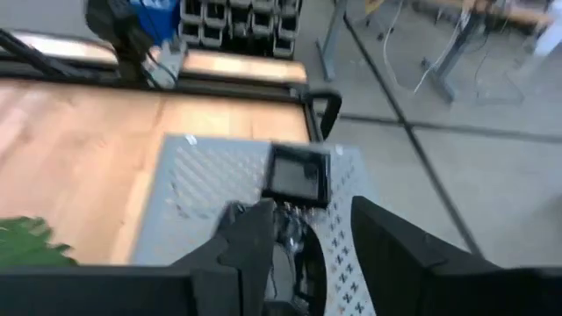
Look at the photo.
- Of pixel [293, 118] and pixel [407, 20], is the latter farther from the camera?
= yep
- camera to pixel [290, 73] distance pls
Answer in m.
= 0.725
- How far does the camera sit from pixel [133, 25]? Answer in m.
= 0.500
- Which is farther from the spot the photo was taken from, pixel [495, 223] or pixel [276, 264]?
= pixel [495, 223]
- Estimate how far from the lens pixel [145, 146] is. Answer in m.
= 0.489
